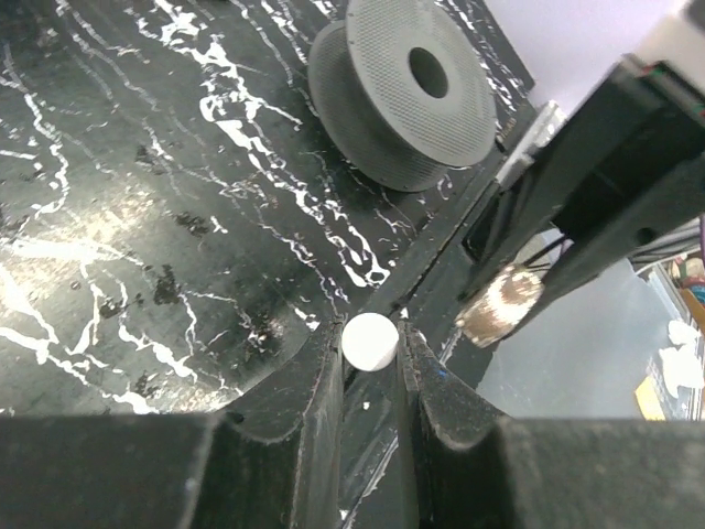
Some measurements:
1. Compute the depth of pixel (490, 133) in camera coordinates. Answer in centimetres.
around 49.6 centimetres
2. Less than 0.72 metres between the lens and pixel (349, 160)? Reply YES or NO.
YES
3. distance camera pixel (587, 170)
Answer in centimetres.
around 20.3 centimetres
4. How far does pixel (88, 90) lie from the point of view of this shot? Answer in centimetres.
around 33.1 centimetres
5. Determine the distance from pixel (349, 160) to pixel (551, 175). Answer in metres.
around 0.269 metres
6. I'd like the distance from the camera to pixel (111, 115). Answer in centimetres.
around 33.6 centimetres
